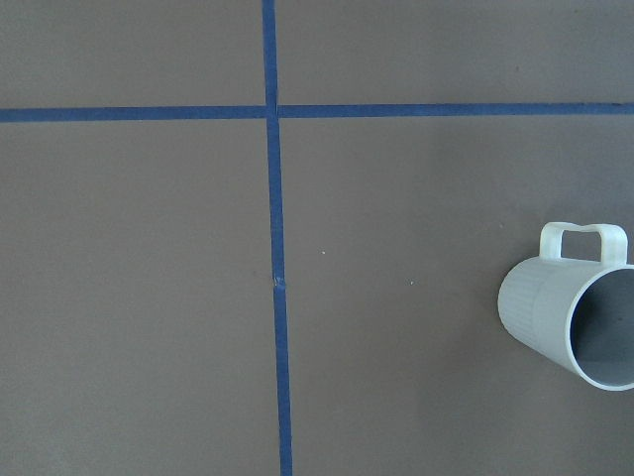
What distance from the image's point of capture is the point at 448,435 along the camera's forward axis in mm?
395

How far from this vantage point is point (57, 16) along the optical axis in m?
0.34

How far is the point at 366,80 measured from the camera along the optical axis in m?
0.37

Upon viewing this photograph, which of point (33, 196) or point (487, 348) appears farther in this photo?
point (487, 348)

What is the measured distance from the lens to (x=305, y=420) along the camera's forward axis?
1.244ft

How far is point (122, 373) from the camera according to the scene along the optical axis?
0.36m

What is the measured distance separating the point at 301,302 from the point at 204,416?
11.9 centimetres

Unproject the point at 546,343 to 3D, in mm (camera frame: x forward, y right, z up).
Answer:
(326, 162, -73)

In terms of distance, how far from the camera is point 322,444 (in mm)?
382

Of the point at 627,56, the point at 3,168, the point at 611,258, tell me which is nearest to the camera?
the point at 611,258

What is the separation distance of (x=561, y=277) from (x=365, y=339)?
155mm

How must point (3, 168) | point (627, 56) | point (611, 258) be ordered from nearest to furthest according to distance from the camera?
1. point (611, 258)
2. point (3, 168)
3. point (627, 56)

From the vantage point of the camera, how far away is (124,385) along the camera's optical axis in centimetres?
36.1

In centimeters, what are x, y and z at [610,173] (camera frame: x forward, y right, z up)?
(39.8, 25.4, 5.9)

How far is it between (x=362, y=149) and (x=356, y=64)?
67 mm

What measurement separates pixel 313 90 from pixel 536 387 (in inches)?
12.43

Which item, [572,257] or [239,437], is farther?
[572,257]

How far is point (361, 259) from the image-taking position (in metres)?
0.38

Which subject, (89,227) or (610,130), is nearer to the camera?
(89,227)

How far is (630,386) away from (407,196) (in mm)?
202

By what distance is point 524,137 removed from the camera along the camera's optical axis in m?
0.39

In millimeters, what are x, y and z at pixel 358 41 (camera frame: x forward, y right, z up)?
(367, 32, 159)

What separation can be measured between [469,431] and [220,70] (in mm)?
362
